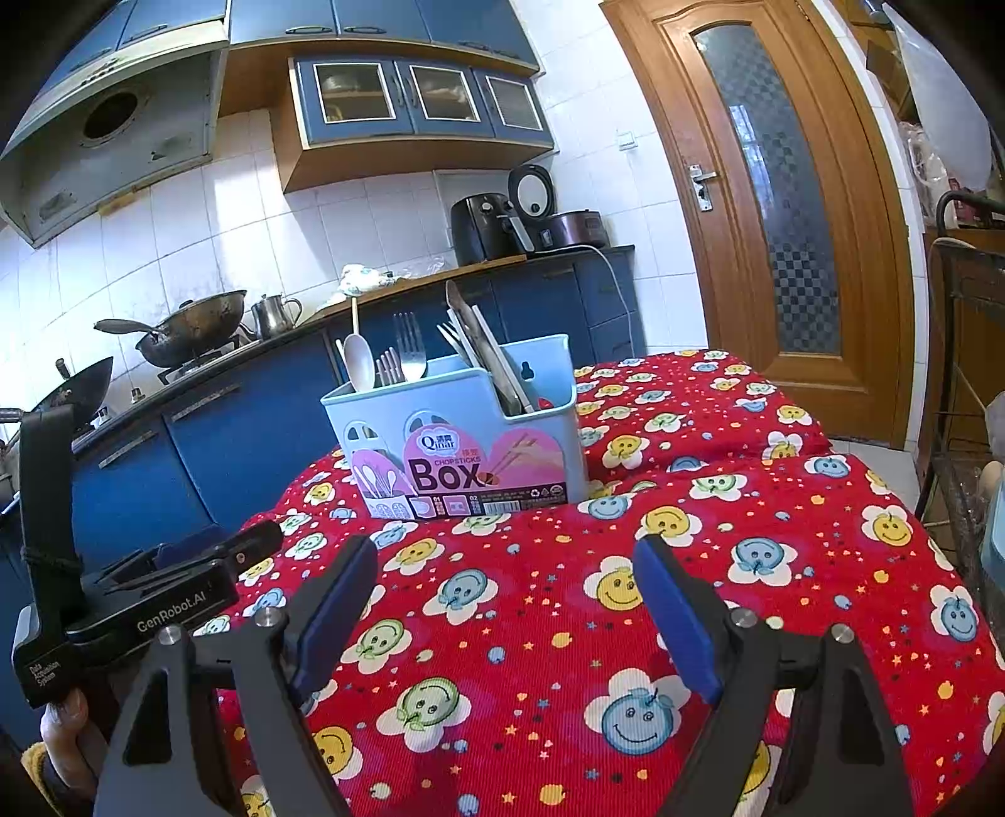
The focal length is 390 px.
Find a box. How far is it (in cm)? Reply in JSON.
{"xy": [431, 446], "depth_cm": 26.5}
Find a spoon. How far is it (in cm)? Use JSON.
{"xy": [357, 356], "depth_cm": 31.3}
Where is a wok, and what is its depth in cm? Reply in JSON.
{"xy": [204, 324], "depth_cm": 65.9}
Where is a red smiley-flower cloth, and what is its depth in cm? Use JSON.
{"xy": [504, 676], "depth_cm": 14.5}
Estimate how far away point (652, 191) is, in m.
1.202
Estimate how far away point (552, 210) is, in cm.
151.5
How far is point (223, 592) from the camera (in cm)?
11.4
